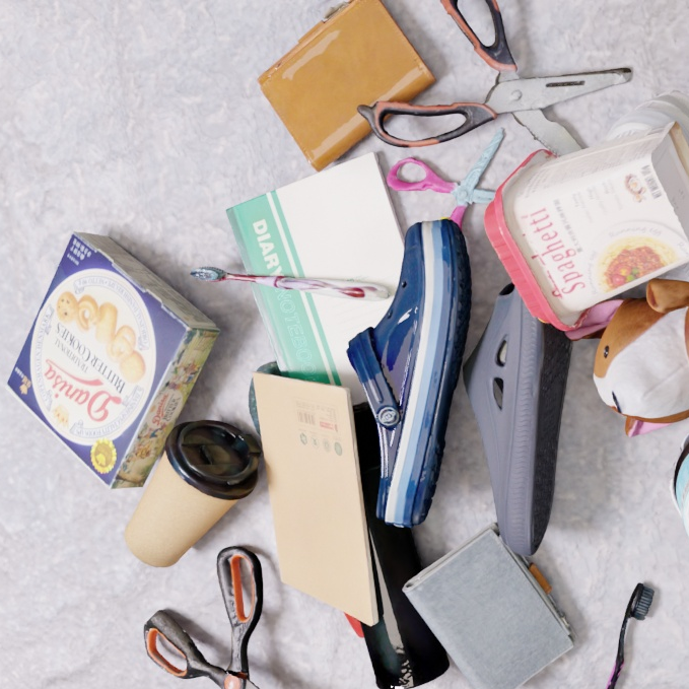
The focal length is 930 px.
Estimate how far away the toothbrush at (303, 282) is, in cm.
83.0
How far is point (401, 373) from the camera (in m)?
0.72
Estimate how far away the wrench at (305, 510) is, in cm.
87.1
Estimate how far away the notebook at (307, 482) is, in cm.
82.0
